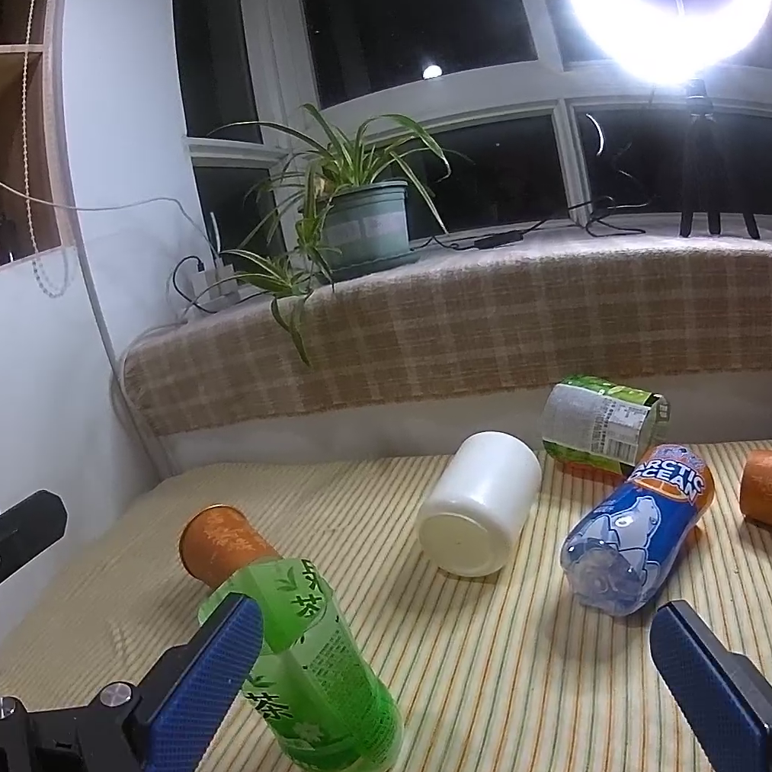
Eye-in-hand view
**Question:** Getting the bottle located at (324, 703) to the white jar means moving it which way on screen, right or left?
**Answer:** right

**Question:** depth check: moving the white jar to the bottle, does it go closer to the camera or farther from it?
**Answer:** closer

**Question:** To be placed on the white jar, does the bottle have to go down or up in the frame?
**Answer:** up

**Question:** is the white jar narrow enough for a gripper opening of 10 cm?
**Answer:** yes

